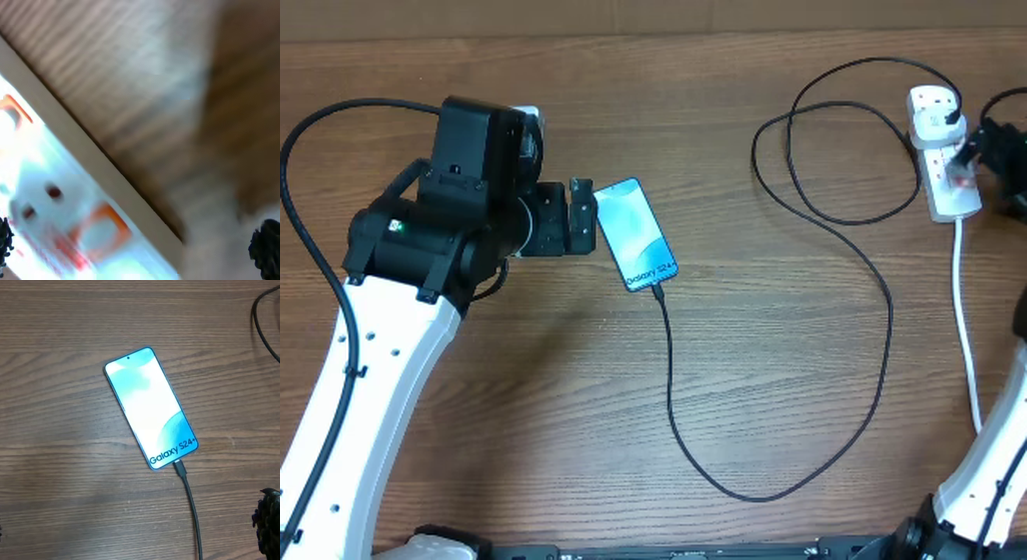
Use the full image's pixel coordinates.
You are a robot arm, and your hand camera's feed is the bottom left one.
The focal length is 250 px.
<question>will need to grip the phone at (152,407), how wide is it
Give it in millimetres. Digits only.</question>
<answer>75</answer>
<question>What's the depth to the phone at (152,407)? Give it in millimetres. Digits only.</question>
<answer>342</answer>
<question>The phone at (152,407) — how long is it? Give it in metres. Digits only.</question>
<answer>0.157</answer>
